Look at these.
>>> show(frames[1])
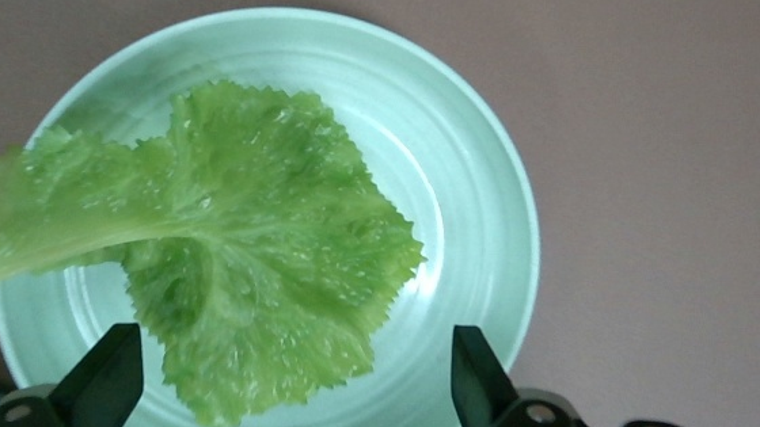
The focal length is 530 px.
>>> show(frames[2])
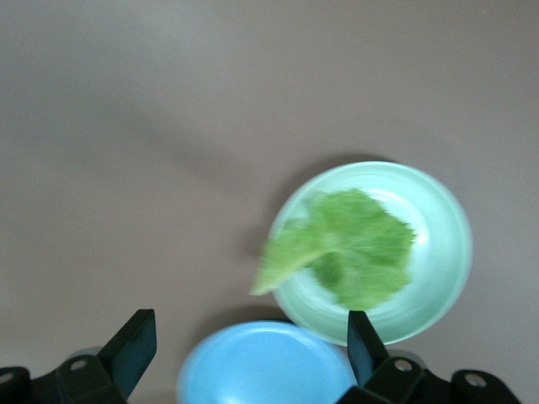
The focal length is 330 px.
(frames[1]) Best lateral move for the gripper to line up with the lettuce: left.
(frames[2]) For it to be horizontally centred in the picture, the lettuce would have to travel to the left.
